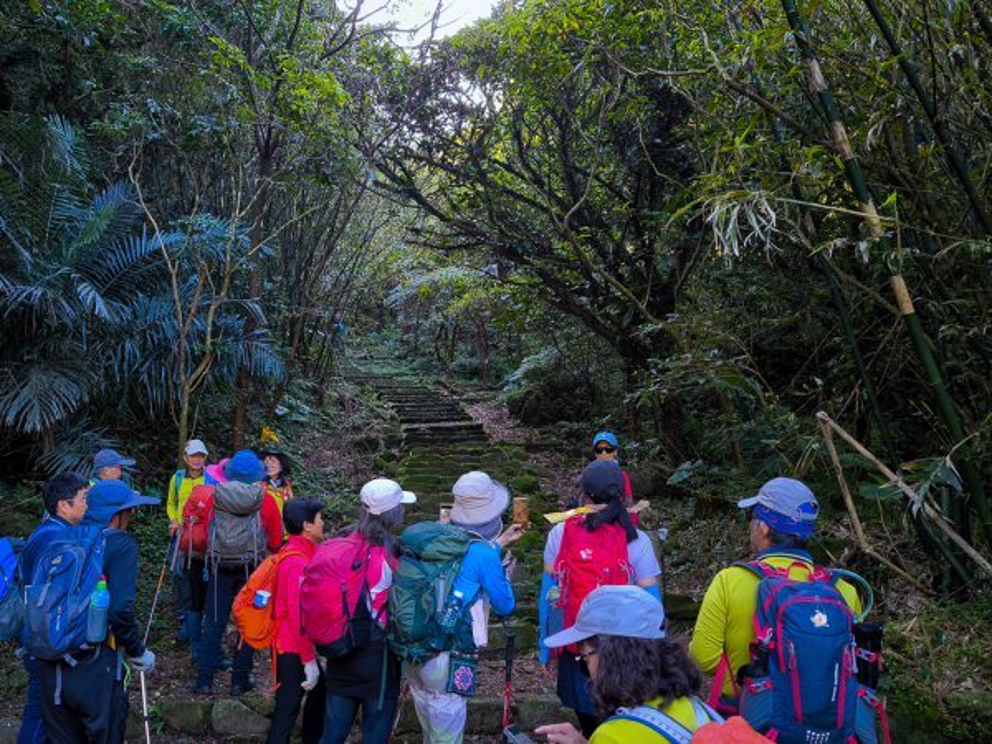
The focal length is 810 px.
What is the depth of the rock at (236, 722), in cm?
500.4
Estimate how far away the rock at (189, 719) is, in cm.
502.7
